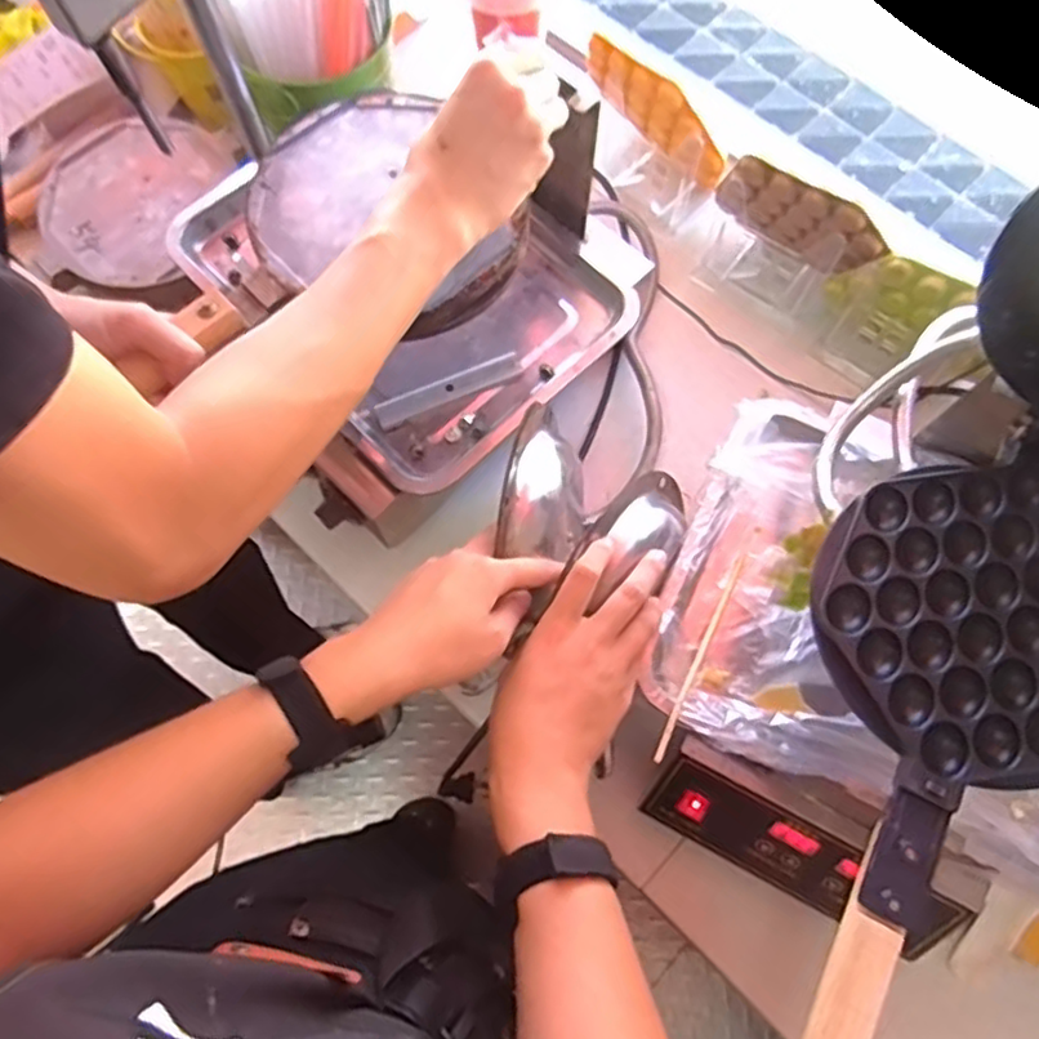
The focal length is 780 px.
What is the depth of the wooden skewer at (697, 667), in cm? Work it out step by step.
Endpoints: (742, 555), (654, 763)
True size ≈ 15.8 cm
Apparent size = √((742 - 654)² + (763 - 555)²) = 226 px
Depth = focal length · true size / apparent size = 780 · 15.8 / 226 = 54.5 cm
